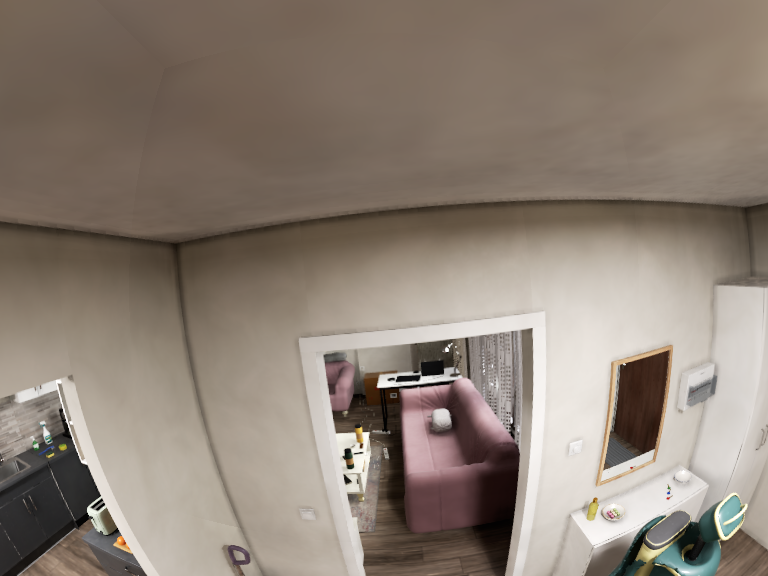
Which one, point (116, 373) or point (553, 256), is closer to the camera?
point (116, 373)

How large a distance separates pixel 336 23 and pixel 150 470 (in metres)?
1.532

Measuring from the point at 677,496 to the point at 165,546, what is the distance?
278.8cm

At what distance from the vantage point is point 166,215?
88.7cm

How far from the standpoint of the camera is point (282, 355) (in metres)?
1.401

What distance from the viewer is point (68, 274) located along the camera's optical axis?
2.340ft

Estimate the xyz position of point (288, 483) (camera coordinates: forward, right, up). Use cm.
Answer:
(143.1, -49.8, -101.9)

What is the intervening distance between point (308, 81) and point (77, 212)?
31.51 inches

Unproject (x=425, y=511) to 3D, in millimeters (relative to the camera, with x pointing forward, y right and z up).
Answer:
(2247, 346, -1862)

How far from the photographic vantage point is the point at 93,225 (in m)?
0.762

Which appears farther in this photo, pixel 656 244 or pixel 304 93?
pixel 656 244

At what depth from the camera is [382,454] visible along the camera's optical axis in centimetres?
393.8

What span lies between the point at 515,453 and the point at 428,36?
2833mm

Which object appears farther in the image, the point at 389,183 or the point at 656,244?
the point at 656,244

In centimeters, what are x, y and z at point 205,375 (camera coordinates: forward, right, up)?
(141.6, -89.3, -43.8)

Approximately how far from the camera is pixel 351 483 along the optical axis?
3063mm

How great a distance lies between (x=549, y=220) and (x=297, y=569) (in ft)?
8.144

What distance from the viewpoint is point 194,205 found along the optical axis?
2.807ft

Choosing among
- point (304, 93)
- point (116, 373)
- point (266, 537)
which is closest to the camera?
point (304, 93)

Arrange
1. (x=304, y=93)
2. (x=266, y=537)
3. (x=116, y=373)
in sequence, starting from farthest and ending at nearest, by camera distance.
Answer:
(x=266, y=537) > (x=116, y=373) > (x=304, y=93)

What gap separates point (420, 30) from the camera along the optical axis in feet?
0.949

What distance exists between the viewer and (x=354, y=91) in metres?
0.420

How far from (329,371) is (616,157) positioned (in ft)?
18.969
